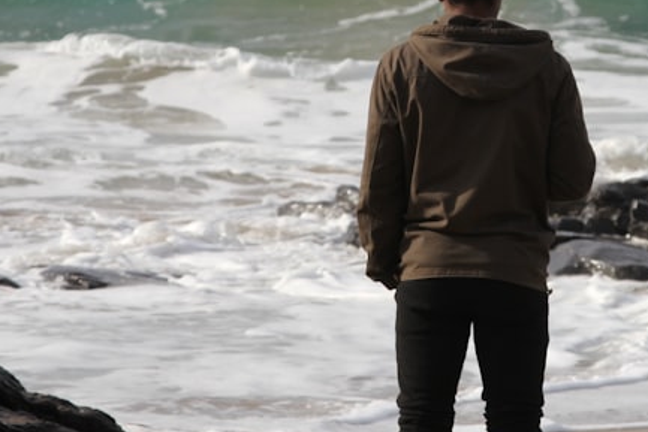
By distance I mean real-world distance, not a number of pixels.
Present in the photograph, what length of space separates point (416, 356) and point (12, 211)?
48.5 feet

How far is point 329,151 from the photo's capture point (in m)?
27.3

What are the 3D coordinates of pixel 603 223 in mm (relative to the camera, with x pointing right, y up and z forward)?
(1671, -45, 21497)

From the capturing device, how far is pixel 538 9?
4358 cm

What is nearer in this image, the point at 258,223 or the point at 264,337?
the point at 264,337

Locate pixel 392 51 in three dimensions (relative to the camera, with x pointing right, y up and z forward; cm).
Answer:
(15, 37, 800)

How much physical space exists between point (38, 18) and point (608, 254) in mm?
24412

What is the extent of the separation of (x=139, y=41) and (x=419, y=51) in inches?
1116

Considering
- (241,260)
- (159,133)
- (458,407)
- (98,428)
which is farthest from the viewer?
(159,133)

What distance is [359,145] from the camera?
28417 mm

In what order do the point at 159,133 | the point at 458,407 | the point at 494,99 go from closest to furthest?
the point at 494,99 → the point at 458,407 → the point at 159,133

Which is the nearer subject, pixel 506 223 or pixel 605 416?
pixel 506 223

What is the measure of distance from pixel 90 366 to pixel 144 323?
5.58ft

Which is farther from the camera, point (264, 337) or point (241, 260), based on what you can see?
point (241, 260)

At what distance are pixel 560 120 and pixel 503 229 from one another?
28cm

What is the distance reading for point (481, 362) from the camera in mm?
8171

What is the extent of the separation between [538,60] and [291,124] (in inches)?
848

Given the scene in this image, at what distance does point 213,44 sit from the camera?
40.0m

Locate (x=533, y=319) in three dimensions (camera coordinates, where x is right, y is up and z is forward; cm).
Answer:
(46, -23, 797)

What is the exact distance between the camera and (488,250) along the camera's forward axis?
790 cm

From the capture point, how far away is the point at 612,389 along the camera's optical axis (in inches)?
610

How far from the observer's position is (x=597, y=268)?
19.6 m

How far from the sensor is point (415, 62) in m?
7.95
